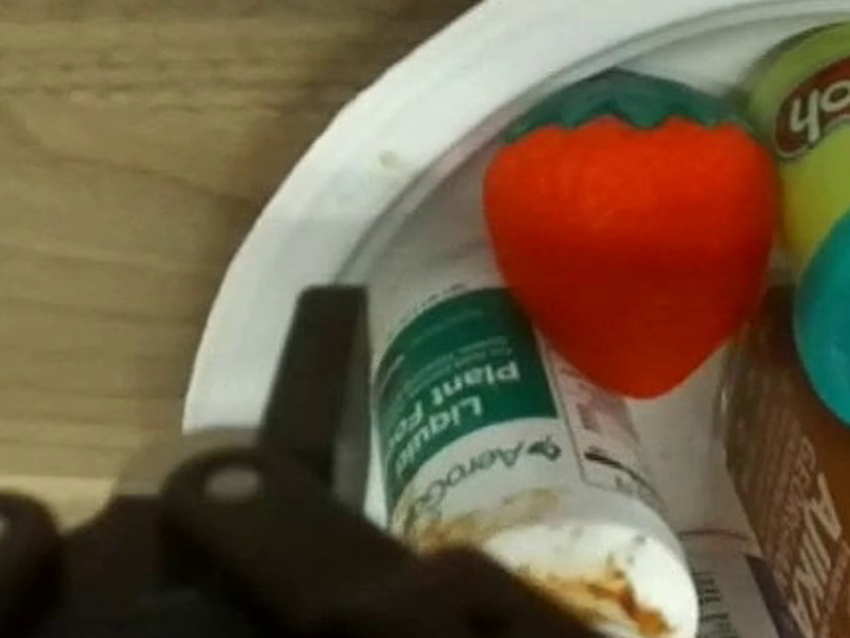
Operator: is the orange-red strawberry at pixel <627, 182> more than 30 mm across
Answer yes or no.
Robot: yes
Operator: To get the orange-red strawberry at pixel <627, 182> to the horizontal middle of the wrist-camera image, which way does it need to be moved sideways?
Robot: left
